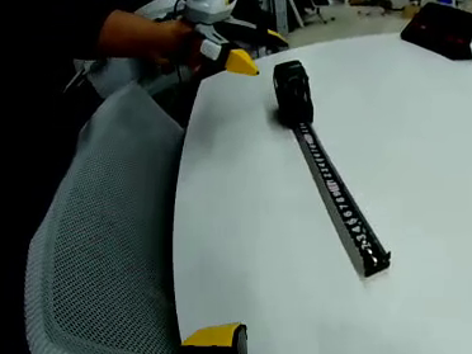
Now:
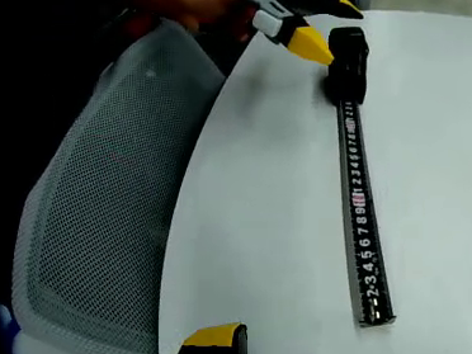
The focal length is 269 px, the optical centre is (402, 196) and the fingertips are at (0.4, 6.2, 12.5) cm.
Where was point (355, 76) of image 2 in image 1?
[303, 102]
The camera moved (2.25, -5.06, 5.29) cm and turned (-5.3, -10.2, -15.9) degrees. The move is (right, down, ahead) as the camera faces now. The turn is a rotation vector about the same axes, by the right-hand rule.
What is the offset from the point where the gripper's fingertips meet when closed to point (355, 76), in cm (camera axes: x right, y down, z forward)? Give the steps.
Same point in image 1: (303, 102)
Lens distortion: too large to triangulate
Depth: about 28.6 cm
Right of the camera: about -5.4 cm
Down from the camera: about -13.8 cm
Offset = (right, down, depth) - fingertips = (-5.4, -13.8, 28.6) - (0.4, 6.2, 12.5) = (-5.8, -20.0, 16.1) cm
Would closing now pinch that exact spot? no
